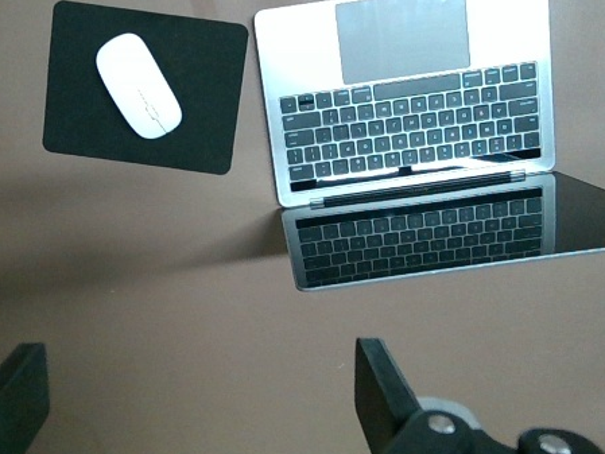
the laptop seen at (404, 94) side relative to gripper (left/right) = Right.
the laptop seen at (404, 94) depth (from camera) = 54.6 centimeters.
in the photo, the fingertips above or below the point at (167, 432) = Above.
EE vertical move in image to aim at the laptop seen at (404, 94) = Up.
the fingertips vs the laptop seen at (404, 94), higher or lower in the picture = Lower.
